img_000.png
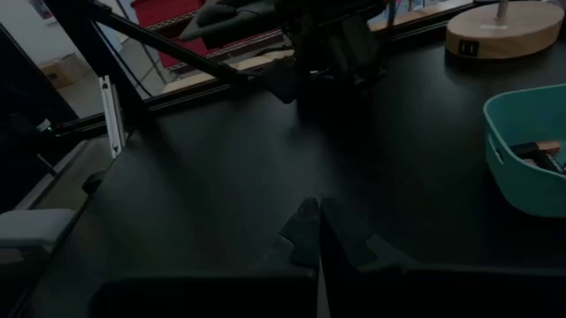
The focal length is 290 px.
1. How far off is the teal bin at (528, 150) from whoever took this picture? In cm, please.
about 25.3 centimeters
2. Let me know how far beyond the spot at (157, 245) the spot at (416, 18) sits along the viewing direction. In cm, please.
about 22.7 centimeters
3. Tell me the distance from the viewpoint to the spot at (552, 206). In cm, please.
about 20.6 centimeters
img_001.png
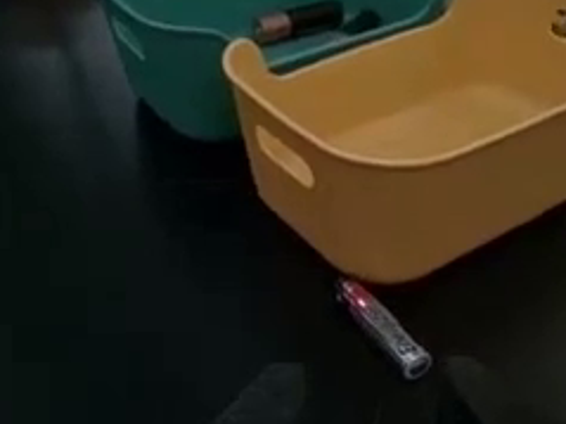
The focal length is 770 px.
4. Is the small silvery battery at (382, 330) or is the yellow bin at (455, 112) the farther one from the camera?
the yellow bin
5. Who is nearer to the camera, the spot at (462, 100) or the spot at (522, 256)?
the spot at (522, 256)
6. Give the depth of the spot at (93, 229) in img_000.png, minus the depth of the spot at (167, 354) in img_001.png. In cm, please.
10.4 centimeters
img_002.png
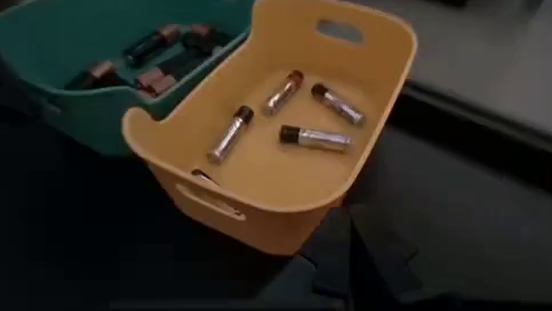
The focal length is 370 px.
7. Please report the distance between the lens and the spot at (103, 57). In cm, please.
about 29.1 centimeters
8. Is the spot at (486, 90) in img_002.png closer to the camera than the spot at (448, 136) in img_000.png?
no
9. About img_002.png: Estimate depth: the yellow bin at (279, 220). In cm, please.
about 14.8 centimeters
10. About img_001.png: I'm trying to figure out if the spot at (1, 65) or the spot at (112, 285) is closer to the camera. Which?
the spot at (112, 285)
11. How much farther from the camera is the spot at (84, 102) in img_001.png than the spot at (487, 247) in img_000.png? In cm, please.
15.9 centimeters
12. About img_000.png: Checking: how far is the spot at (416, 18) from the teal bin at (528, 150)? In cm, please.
about 37.9 centimeters
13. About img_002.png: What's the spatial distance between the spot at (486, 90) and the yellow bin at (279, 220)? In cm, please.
about 167.9 centimeters
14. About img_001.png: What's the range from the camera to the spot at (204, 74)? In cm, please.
about 30.7 centimeters
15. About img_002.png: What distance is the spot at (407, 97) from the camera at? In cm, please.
about 24.0 centimeters
